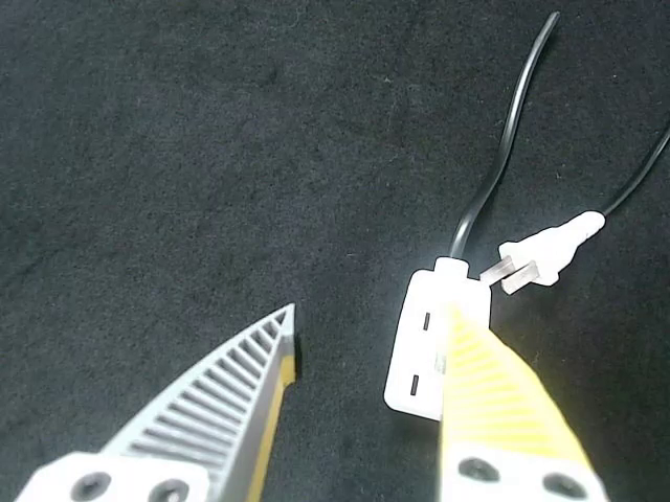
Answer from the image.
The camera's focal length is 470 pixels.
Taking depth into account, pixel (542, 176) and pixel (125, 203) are 17 cm apart.
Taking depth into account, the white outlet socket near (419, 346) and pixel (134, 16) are 20 cm apart.
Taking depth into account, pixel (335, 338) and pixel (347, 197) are 6 cm apart.
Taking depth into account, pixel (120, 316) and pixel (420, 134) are 14 cm apart.
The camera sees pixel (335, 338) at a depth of 18 cm.
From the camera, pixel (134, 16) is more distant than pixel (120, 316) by 4 cm.
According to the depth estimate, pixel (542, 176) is 19 cm from the camera.
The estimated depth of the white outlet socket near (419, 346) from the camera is 16 cm.
